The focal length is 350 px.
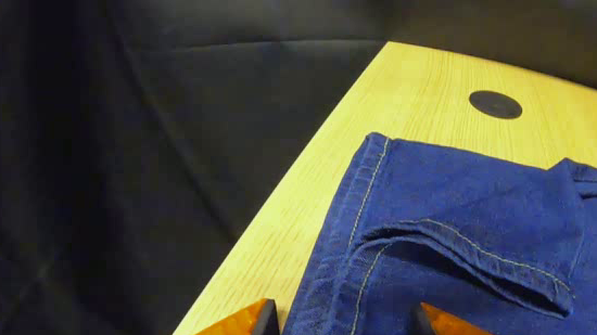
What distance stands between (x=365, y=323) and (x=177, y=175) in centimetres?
52.0

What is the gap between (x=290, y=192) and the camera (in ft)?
0.691

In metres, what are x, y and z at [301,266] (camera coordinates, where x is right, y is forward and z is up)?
(0.000, 0.167, -0.056)

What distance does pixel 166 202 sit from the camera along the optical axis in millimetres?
588

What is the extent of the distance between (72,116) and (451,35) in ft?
1.670

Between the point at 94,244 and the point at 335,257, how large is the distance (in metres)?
0.468

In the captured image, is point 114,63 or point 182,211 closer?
point 114,63

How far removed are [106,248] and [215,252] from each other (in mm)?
269

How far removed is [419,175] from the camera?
8.09 inches

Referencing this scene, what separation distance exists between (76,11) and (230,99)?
27.9 cm

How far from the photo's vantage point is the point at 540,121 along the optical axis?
27.1 centimetres

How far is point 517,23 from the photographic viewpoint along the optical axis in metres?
0.311

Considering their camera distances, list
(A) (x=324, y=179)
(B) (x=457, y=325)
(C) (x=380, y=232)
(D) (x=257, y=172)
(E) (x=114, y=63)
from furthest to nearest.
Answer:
1. (D) (x=257, y=172)
2. (E) (x=114, y=63)
3. (A) (x=324, y=179)
4. (C) (x=380, y=232)
5. (B) (x=457, y=325)

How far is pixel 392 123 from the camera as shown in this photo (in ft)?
0.896

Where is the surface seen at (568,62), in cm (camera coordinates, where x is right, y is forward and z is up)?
(32.4, 31.2, 15.1)

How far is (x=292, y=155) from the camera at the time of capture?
552mm

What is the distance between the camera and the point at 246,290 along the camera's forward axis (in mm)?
156

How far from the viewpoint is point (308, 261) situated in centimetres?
16.7

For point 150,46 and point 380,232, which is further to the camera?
point 150,46

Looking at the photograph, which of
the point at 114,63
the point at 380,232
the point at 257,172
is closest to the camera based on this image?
the point at 380,232

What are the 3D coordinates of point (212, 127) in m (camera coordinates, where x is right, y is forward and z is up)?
(-0.136, 0.529, 0.071)

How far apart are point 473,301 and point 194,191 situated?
1.836 ft
